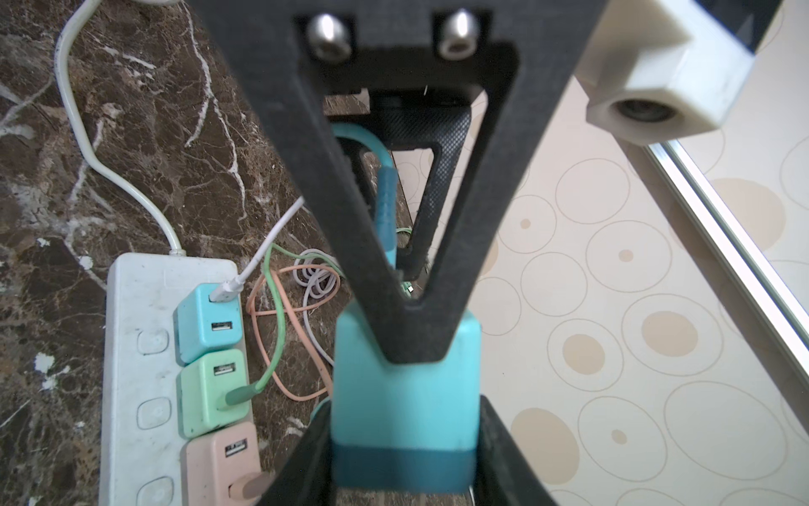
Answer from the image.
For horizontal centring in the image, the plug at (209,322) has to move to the right.
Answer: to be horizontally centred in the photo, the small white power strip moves right.
